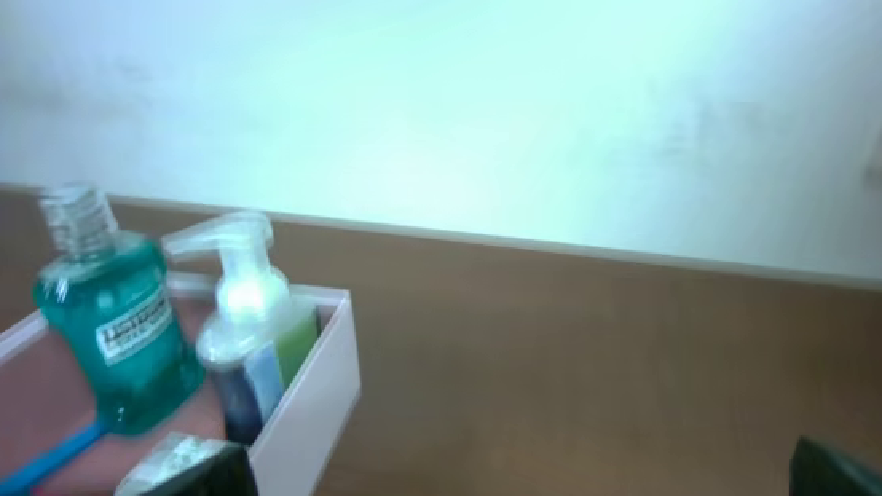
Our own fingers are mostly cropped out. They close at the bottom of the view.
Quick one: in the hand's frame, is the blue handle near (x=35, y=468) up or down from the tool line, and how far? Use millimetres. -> 178 mm down
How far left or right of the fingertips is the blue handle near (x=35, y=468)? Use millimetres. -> 309 mm to the left
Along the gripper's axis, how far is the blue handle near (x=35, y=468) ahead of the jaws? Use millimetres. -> 183 mm
